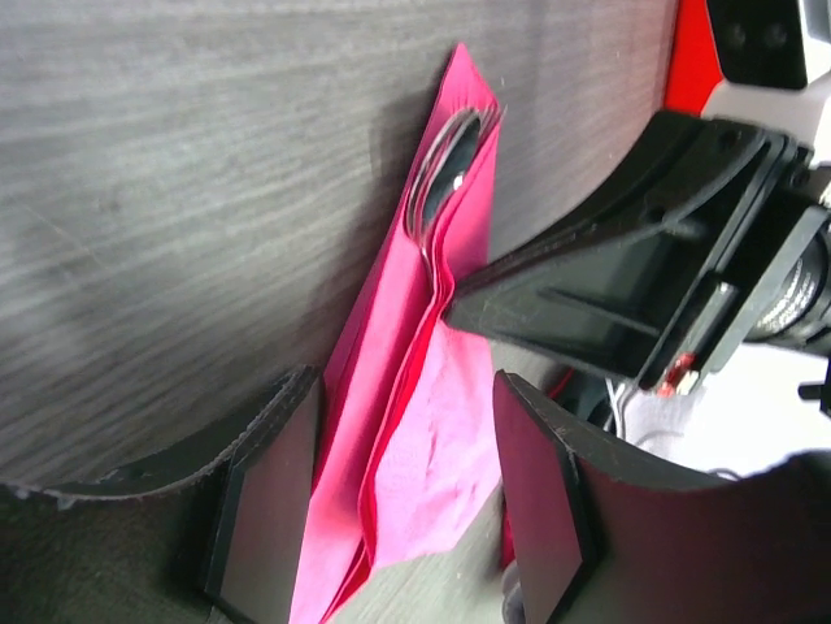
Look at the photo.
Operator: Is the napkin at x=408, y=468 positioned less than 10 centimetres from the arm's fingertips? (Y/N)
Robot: Y
